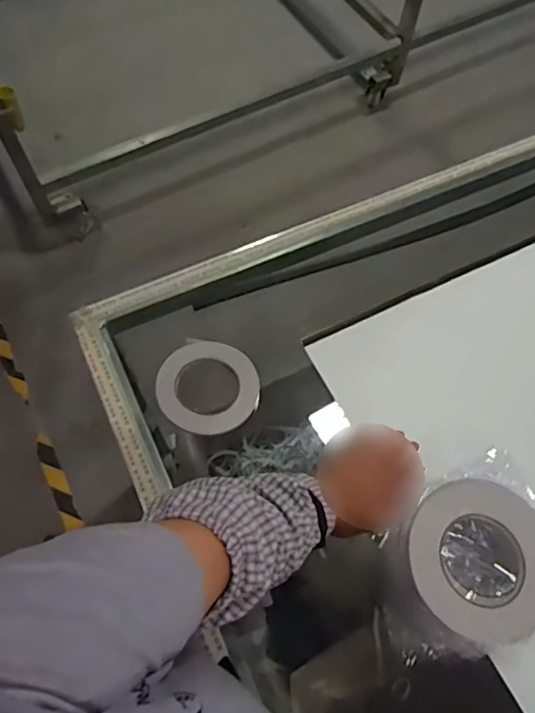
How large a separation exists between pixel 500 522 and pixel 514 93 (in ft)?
6.342

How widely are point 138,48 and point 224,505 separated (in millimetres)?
2174

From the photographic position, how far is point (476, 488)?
50.6 centimetres

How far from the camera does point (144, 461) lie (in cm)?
63.0

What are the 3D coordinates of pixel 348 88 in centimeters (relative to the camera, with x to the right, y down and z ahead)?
(32.0, -106.1, 208.2)

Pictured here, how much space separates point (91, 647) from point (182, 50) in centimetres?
242.6

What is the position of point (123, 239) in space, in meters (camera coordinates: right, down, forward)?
(-0.473, -0.385, 1.730)

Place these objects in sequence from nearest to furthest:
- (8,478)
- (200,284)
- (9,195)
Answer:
(200,284) → (8,478) → (9,195)

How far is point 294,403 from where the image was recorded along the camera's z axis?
1.118m

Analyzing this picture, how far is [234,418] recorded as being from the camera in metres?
0.655

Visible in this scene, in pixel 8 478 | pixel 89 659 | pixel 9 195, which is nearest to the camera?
pixel 89 659

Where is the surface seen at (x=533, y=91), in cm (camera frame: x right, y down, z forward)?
(96.8, -96.5, 192.0)

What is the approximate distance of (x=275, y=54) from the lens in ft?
7.824

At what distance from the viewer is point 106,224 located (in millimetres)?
1724

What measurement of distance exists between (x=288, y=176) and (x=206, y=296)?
3.798 ft

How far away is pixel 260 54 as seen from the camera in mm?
2368

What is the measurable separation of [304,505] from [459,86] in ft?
6.504

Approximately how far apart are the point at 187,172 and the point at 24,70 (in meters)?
0.684

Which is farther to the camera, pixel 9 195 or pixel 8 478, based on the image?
pixel 9 195

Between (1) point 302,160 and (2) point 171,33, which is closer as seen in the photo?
(1) point 302,160

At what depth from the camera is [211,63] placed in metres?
2.293

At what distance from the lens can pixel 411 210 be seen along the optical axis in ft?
2.642

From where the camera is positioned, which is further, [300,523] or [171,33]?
[171,33]
